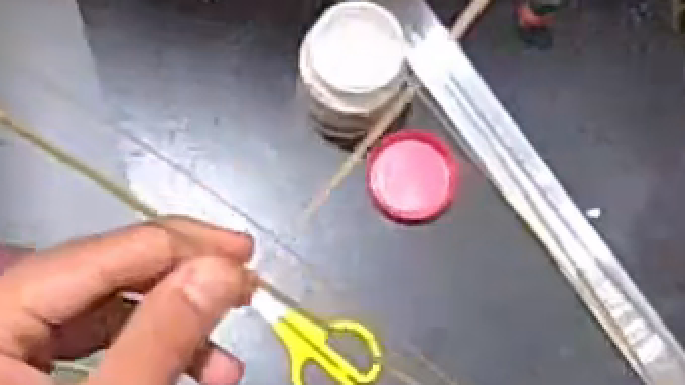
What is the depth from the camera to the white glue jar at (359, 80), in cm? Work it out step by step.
Opposite edges: (351, 0), (351, 143)
Physical span across the view: about 8.1 cm
Span in the image = 143 - 0 = 143 px
Focal length: about 1140 px
Depth = focal length * physical span / span in the image = 1140 * 8.1 / 143 = 64.6 cm
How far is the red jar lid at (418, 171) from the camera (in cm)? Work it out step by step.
Opposite edges: (366, 176), (460, 176)
Physical span across the view: about 5.5 cm
Span in the image = 460 - 366 = 94 px
Depth = focal length * physical span / span in the image = 1140 * 5.5 / 94 = 66.7 cm
